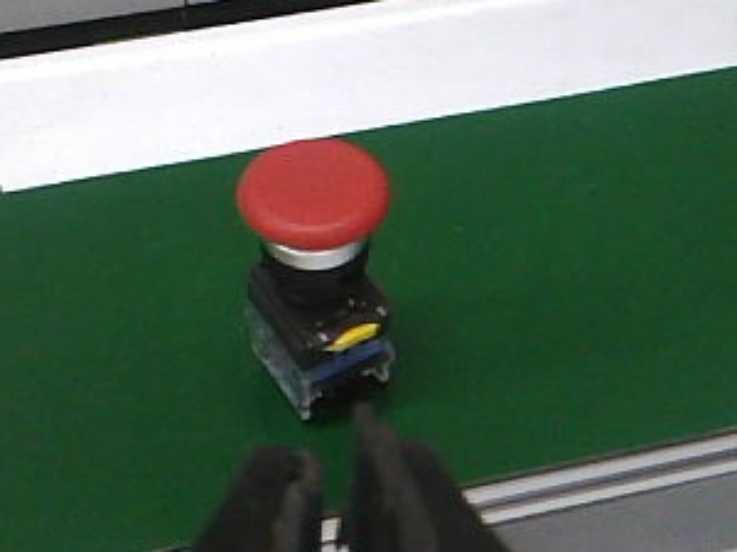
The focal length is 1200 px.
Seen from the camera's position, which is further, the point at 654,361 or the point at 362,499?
the point at 654,361

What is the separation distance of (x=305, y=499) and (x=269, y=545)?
0.039ft

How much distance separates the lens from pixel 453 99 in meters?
0.549

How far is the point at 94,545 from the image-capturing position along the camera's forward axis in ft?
1.047

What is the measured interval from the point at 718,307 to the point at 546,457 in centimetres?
7.9

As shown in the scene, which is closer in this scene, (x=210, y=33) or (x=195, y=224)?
(x=195, y=224)

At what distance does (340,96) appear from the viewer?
1.803 feet

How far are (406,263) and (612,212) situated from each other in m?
0.073

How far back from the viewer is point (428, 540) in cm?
9.6

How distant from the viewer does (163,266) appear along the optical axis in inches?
15.22

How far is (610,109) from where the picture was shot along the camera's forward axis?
1.436ft

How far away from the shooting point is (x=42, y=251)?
39.0 cm

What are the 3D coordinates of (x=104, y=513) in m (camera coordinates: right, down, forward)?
(-0.071, 0.064, 0.326)

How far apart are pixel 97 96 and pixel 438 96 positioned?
0.514 ft

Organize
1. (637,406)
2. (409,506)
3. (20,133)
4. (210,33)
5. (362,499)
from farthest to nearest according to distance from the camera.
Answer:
(210,33), (20,133), (637,406), (362,499), (409,506)

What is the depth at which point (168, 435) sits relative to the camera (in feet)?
1.125

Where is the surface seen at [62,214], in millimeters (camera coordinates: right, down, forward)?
(-103, -21, 401)

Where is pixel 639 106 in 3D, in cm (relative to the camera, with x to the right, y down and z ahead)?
(9.8, -6.1, 43.9)

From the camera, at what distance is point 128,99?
21.57 inches

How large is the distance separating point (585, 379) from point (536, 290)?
1.43 inches

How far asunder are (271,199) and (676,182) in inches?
6.68

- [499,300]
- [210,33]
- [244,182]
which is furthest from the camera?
[210,33]

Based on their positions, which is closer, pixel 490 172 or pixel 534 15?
pixel 490 172
